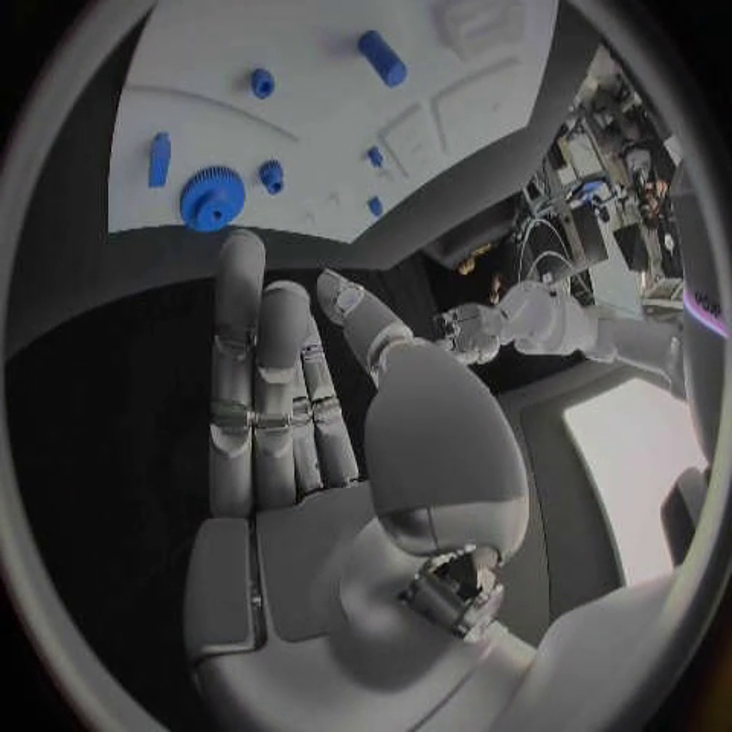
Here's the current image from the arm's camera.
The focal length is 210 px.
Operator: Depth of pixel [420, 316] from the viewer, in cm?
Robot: 195.5 cm.
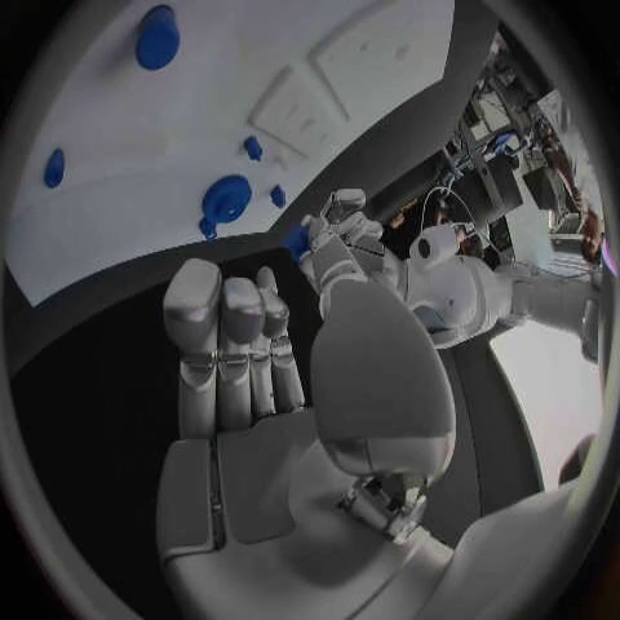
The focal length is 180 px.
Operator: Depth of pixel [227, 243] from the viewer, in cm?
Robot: 30.1 cm.
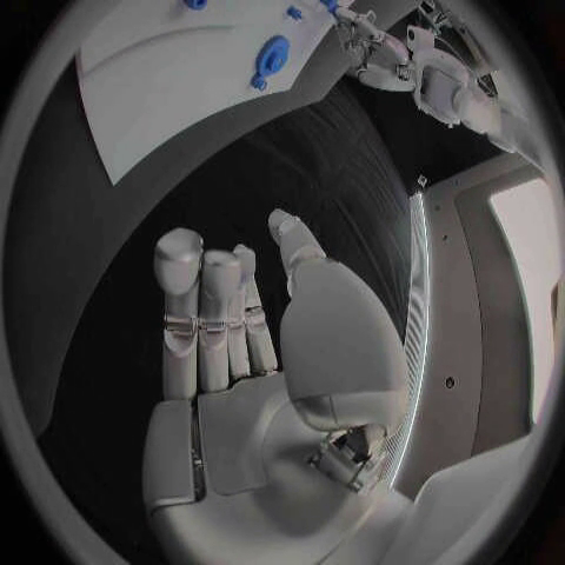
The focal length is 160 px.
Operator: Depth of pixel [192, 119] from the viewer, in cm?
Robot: 14.8 cm.
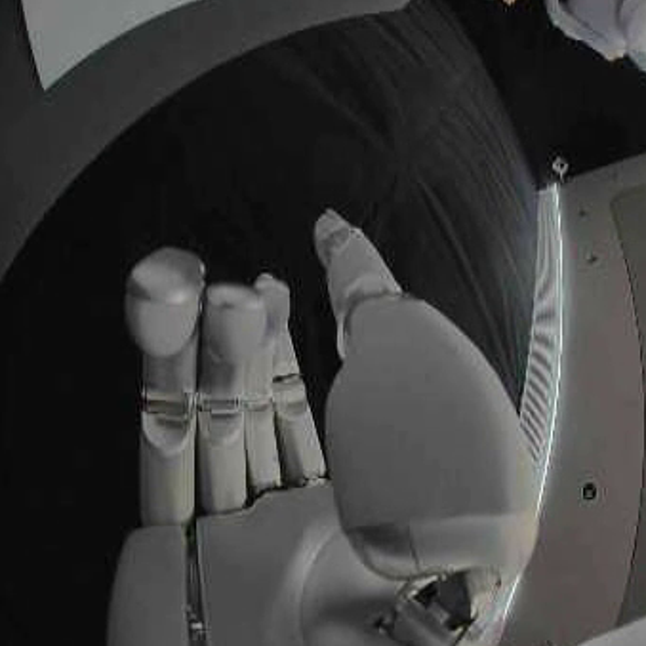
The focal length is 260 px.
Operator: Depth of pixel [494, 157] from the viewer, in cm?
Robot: 144.4 cm.
